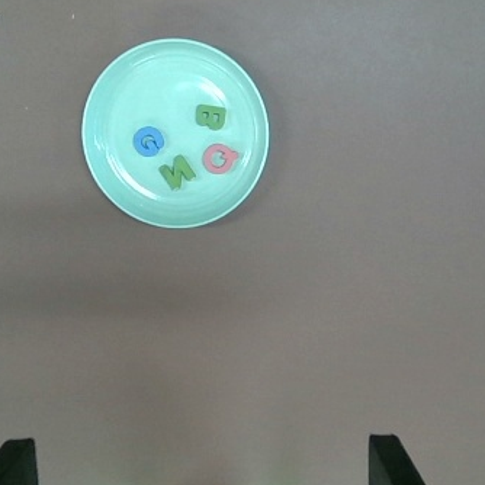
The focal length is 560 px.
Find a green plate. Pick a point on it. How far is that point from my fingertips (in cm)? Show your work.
Where the fingertips would meet: pixel (202, 446), depth ~ 16.4 cm
Green plate: pixel (173, 119), depth ~ 61.1 cm
Ahead = object depth - fingertip depth = 61.1 - 16.4 = 44.7 cm
Right of the fingertips ~ -6.1 cm
Down from the fingertips ~ -19.2 cm
Straight-line distance = sqrt(ahead**2 + right**2 + down**2) = sqrt(44.7**2 + (-6.1)**2 + (-19.2)**2) = 49.0 cm
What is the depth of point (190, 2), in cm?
58.6
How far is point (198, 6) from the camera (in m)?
0.586
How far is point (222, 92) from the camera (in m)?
0.602
